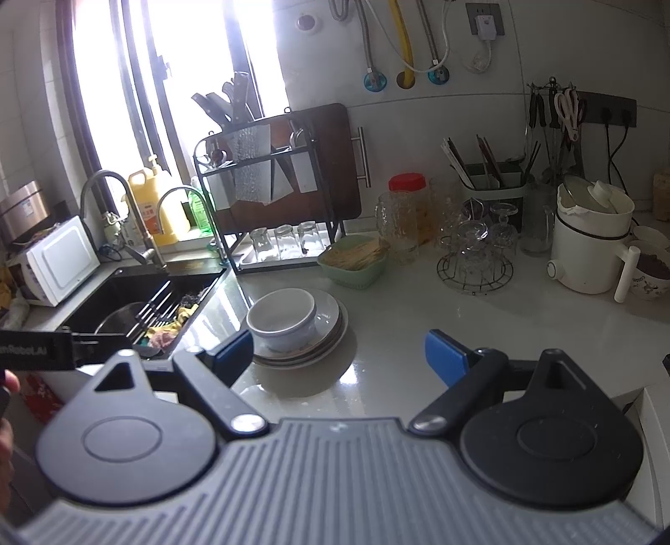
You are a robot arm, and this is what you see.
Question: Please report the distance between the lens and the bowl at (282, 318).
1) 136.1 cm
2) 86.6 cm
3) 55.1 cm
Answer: 3)

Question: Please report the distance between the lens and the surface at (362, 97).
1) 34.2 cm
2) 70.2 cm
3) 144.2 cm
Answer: 2)

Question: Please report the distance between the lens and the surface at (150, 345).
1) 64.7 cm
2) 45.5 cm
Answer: 1)

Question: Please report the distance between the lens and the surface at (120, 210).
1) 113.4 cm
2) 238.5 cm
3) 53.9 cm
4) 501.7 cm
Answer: 1)

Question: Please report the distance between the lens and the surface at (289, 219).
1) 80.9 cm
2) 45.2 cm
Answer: 1)

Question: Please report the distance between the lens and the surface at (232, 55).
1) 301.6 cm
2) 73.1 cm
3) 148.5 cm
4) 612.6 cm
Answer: 2)

